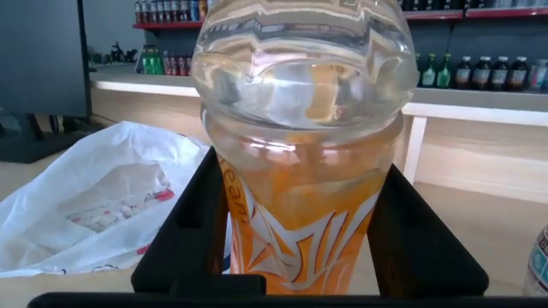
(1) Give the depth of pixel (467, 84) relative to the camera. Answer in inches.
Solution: 60.7 in.
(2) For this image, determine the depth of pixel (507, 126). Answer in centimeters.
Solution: 45.2 cm.
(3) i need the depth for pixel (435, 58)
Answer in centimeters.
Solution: 171.7 cm.
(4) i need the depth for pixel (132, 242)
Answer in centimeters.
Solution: 36.6 cm.
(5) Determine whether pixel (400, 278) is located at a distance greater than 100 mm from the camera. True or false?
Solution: False.
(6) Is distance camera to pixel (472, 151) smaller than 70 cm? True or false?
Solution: True.
